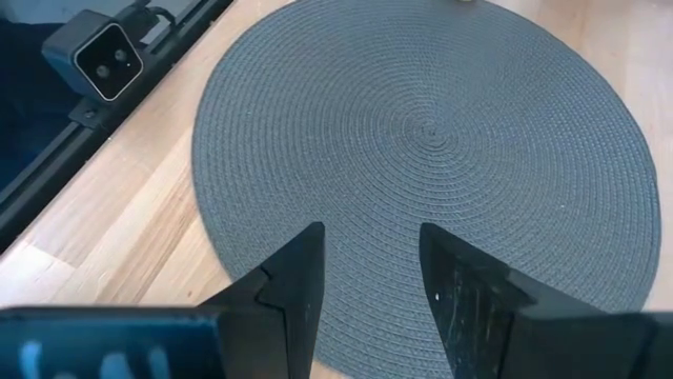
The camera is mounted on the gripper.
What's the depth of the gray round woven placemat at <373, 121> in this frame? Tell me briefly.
Close to 27.8 cm.
